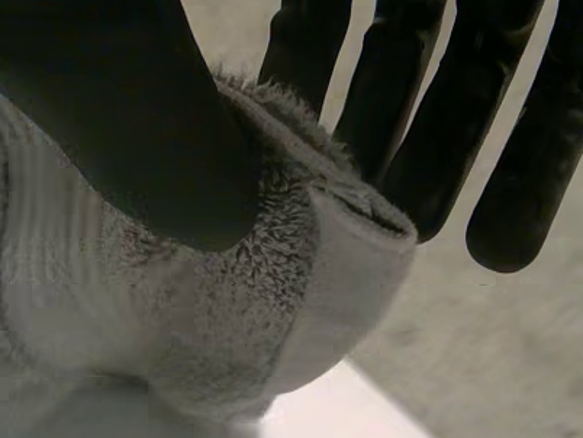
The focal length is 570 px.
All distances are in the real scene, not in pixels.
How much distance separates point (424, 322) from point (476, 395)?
0.322 ft

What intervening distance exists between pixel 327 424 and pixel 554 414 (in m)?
0.240

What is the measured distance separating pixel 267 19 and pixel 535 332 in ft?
1.694

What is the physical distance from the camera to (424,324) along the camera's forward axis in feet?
2.115

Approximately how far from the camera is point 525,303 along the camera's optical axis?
59.0 centimetres

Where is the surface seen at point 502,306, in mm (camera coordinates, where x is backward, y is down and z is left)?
(-602, 95, -229)

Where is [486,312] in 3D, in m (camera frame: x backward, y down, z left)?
(-0.610, 0.103, -0.214)

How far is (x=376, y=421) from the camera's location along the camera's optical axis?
0.606 m

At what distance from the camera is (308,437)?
535mm

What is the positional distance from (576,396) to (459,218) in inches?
8.81

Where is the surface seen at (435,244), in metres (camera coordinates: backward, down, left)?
(-0.644, 0.029, -0.165)

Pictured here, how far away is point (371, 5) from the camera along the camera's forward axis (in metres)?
0.699

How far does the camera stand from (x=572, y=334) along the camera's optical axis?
565mm

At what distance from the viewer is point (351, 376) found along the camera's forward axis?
65.7 cm

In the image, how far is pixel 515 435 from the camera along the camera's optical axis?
0.587m

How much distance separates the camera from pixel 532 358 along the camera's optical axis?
1.911ft

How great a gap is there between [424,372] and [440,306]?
7.8cm

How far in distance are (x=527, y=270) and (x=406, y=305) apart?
141mm
